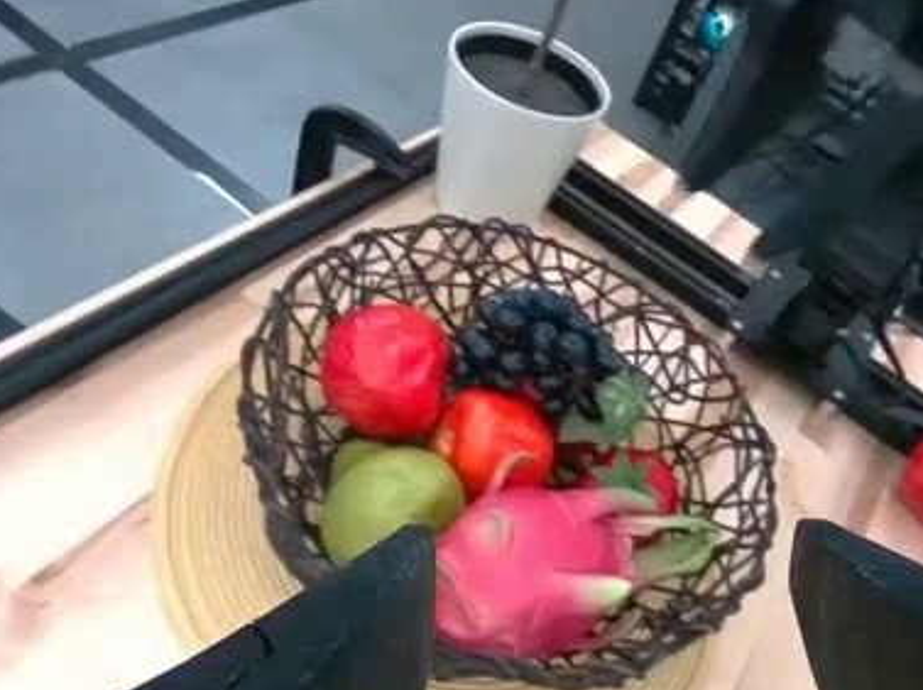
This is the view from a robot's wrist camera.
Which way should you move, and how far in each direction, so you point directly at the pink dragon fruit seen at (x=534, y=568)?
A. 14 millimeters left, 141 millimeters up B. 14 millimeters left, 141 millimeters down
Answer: B.
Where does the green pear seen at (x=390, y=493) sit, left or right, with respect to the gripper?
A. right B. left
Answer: B.
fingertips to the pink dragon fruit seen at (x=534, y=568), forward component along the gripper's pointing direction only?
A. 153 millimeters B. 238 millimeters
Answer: B.
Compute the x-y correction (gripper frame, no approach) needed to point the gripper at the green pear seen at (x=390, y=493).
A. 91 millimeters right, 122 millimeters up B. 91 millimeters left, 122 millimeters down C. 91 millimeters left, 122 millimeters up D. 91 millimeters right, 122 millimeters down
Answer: B.
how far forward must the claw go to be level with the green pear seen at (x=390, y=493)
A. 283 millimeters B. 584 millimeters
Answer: A.
